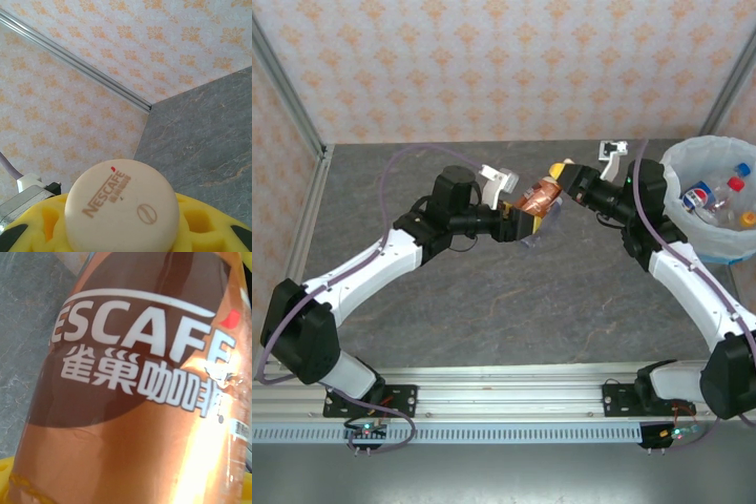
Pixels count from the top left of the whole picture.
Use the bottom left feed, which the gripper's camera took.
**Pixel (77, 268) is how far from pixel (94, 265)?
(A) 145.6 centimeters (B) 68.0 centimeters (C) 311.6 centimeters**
B

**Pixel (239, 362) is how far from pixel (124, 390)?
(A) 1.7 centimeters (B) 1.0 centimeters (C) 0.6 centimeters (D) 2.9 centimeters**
D

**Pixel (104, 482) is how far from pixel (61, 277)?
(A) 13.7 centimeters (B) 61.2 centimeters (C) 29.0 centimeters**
B

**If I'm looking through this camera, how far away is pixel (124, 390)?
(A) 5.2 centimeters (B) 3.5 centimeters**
A

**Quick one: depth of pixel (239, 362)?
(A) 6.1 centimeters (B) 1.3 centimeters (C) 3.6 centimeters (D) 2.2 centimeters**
A

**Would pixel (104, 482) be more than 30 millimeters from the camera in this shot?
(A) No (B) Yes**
B

